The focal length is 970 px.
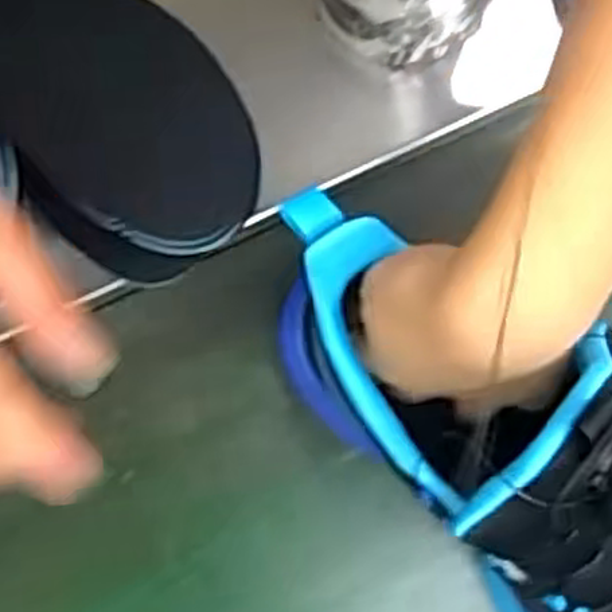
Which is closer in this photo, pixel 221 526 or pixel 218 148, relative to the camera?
pixel 218 148

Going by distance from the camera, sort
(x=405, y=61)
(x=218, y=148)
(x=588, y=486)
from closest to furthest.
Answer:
(x=588, y=486) → (x=218, y=148) → (x=405, y=61)

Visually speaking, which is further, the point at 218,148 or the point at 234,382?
the point at 234,382

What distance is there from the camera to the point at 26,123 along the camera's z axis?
15.41 inches

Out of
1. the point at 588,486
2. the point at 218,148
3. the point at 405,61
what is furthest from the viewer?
the point at 405,61

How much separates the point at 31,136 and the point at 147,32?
63mm

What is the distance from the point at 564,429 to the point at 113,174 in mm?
208

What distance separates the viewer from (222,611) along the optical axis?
43.9 cm

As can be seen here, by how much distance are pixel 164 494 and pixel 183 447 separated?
0.022 metres

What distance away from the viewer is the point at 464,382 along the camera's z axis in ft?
1.077

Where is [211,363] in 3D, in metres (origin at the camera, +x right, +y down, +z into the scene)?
(-0.043, 0.026, 0.453)

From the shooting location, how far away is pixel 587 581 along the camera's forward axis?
1.148 feet

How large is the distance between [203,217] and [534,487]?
0.584 ft

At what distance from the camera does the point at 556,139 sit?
10.12 inches

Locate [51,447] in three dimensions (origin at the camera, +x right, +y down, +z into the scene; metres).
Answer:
(-0.077, 0.042, 0.305)

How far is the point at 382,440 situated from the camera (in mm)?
345

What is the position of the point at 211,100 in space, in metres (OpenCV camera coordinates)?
(-0.039, -0.086, 0.399)

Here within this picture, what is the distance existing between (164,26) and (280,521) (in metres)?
0.222

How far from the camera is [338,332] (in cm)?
35.7

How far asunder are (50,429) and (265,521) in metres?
0.164

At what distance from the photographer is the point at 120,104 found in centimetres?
39.3

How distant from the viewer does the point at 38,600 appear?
44.3 cm
